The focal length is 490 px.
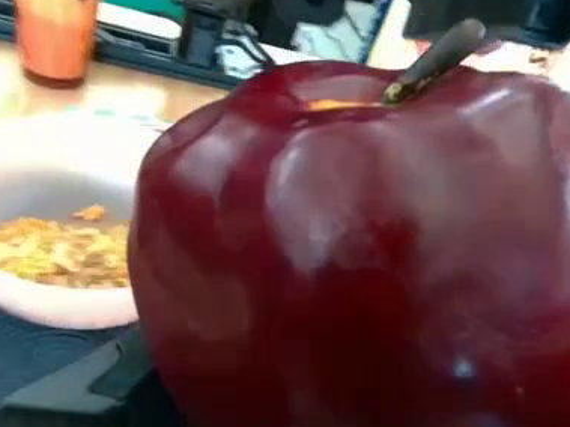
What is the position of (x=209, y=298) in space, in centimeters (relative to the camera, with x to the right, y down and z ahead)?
(-0.9, 1.1, 6.1)

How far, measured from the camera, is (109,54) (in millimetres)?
578

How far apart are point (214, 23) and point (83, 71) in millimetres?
163

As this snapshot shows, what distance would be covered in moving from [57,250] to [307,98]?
0.905ft

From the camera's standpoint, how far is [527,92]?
6.2 centimetres

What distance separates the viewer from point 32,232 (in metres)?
0.32

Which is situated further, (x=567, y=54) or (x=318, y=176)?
(x=567, y=54)

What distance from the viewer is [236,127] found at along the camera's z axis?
0.214 feet

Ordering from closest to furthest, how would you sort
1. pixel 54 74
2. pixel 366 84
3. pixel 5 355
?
1. pixel 366 84
2. pixel 5 355
3. pixel 54 74

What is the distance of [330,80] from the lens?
0.250 ft

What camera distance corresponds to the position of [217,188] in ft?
0.20

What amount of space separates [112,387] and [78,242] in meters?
0.29

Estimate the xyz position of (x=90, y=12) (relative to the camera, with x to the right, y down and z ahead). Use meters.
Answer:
(-0.189, -0.196, 0.485)

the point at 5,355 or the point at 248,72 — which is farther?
the point at 248,72

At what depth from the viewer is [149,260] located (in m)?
0.07

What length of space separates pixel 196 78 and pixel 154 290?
577 mm

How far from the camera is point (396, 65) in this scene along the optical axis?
18.32 inches

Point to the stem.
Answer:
(432, 57)
